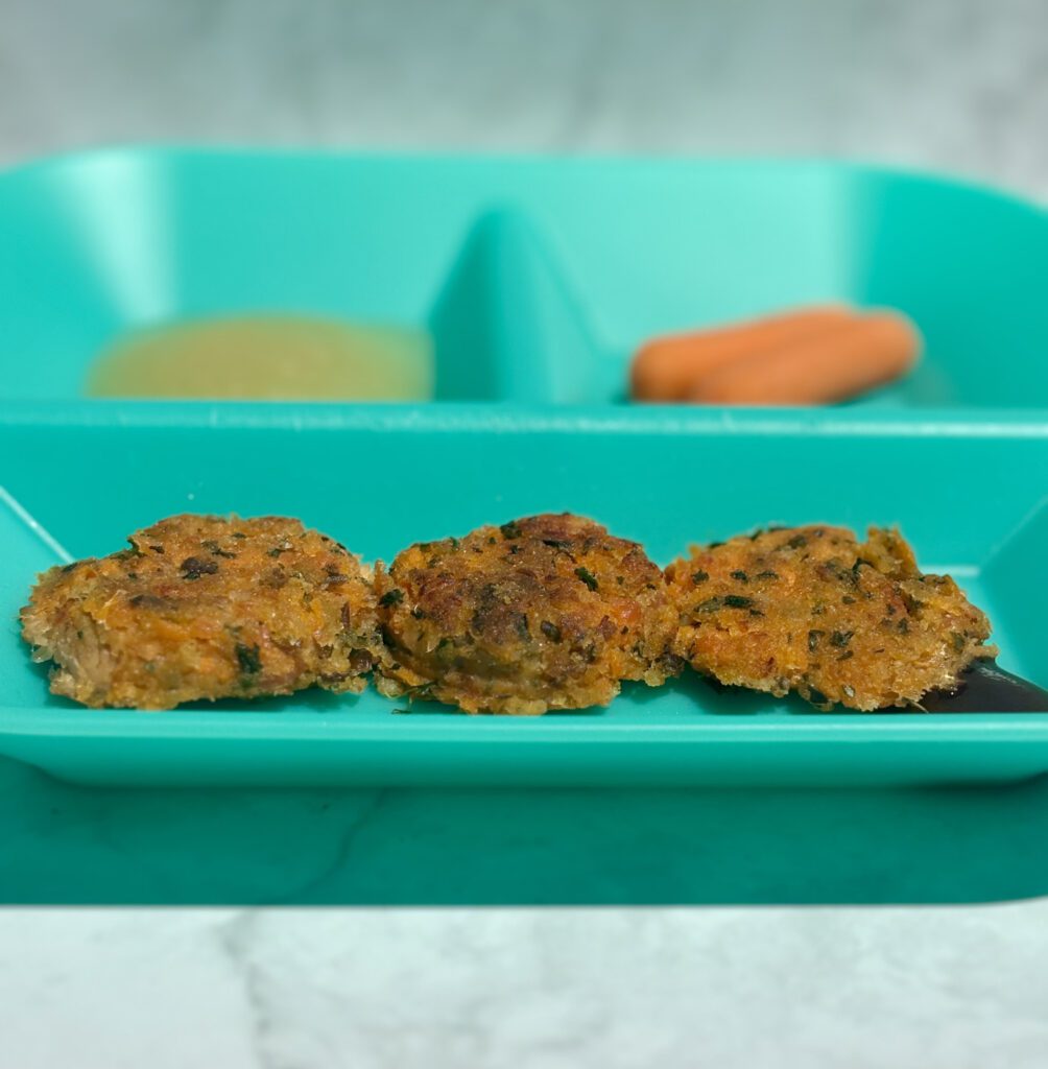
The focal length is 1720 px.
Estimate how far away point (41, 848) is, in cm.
24.3
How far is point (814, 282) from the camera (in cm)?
40.5
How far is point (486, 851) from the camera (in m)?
0.245
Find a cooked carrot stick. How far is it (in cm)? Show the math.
Location: (816, 365)
Edge pixels: (688, 398), (919, 340)
Size in the image = √((919 - 688)² + (398 - 340)²) = 238 px
Actual size ≈ 4.9 cm
Distance from the camera = focal length × actual size / size in the image = 1720 × 4.9 / 238 = 35.4 cm
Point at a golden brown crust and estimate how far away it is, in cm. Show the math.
Location: (205, 615)
Edge pixels: (25, 627), (375, 602)
Size in the image = √((375 - 25)² + (627 - 602)²) = 351 px
Actual size ≈ 5.1 cm
Distance from the camera = focal length × actual size / size in the image = 1720 × 5.1 / 351 = 25.0 cm
